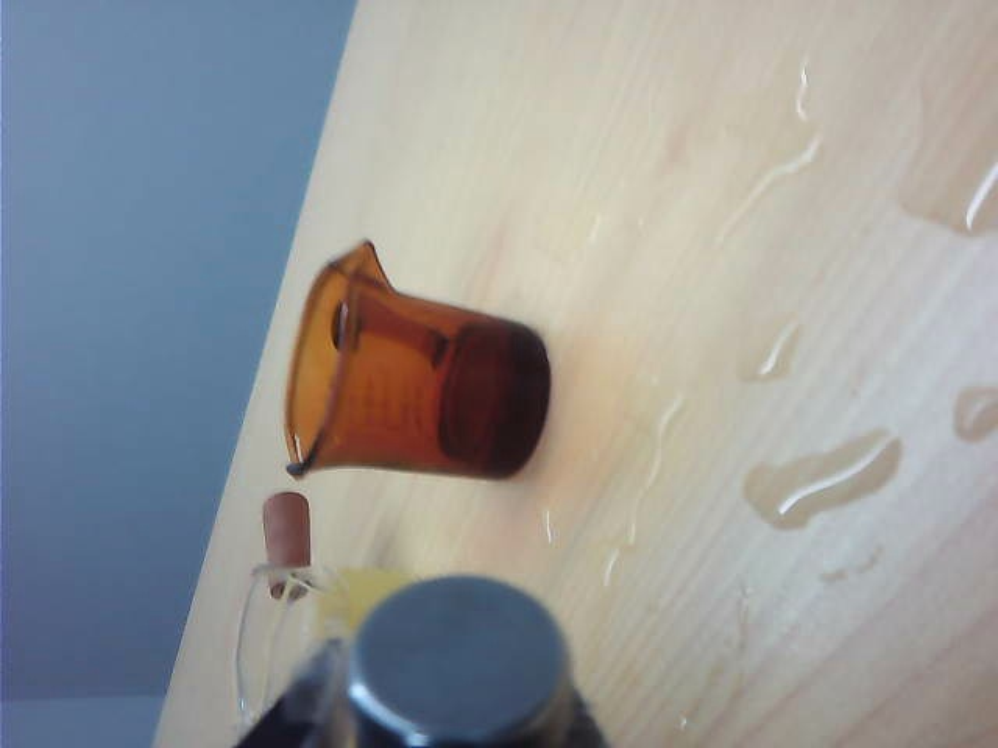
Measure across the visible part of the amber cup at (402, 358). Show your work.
Real size ≈ 7.9 cm
Endpoints: (294, 358), (547, 360)
Size in pixels = √((547 - 294)² + (360 - 358)²) = 253 px
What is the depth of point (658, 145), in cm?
17.7
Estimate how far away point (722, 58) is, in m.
0.161
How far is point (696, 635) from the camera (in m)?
0.140
